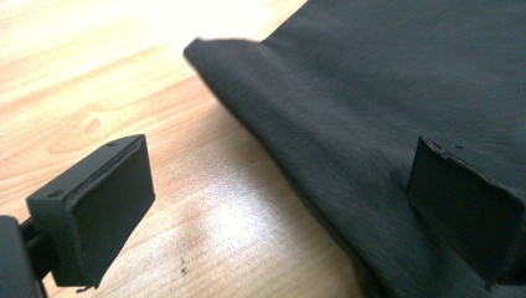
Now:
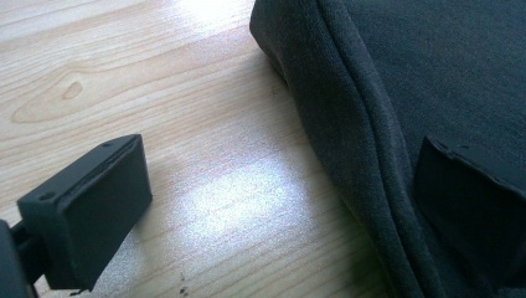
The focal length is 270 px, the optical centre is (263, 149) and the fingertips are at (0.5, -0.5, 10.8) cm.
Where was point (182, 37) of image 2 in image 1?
[176, 76]
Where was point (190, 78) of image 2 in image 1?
[183, 109]
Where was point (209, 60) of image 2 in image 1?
[197, 93]
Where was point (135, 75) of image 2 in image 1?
[140, 109]
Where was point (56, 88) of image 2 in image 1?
[81, 124]
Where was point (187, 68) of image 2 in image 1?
[181, 101]
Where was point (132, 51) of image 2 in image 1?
[136, 90]
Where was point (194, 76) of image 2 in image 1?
[186, 107]
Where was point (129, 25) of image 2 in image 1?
[134, 69]
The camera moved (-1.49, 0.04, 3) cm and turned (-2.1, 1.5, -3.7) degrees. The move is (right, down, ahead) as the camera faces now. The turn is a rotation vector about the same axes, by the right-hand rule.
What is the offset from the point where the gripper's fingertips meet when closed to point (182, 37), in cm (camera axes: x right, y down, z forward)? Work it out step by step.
Same point in image 1: (176, 76)
Lens distortion: small
With the camera's turn undone = (176, 76) rotated by (2.1, -1.5, 3.7) degrees = (172, 59)
Shift in y = 59 - 37 = 22 px
Pixels from centre = 59 - 149 = -90 px
Depth = (focal length * move down - pixels from centre * move ahead) / shift = (270 * 0.04 - (-90) * 3) / 22 = (10.8 - (-270)) / 22 = 280.8 / 22 = 12.8 cm
Right of the camera = (x - centre x) * depth / focal length = (182 - 263) * 12.8 / 270 = -3.8 cm
Down from the camera = (y - centre y) * depth / focal length = (37 - 149) * 12.8 / 270 = -5.3 cm
Offset = (right, down, depth) - fingertips = (-3.8, -5.3, 12.8) - (0.5, -0.5, 10.8) = (-4.3, -4.8, 2.0) cm
Is that point where the fingertips would close? no
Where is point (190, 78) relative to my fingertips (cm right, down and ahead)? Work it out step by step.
Same point in image 1: (183, 109)
Lens distortion: small
With the camera's turn undone = (183, 109) rotated by (2.1, -1.5, 3.7) degrees = (178, 93)
Shift in y = 93 - 78 = 15 px
Pixels from centre = 93 - 149 = -56 px
Depth = (focal length * move down - pixels from centre * move ahead) / shift = (270 * 0.04 - (-56) * 3) / 15 = (10.8 - (-168)) / 15 = 178.8 / 15 = 11.9 cm
Right of the camera = (x - centre x) * depth / focal length = (190 - 263) * 11.9 / 270 = -3.2 cm
Down from the camera = (y - centre y) * depth / focal length = (78 - 149) * 11.9 / 270 = -3.1 cm
Offset = (right, down, depth) - fingertips = (-3.2, -3.1, 11.9) - (0.5, -0.5, 10.8) = (-3.7, -2.6, 1.1) cm
Is that point where the fingertips would close? no
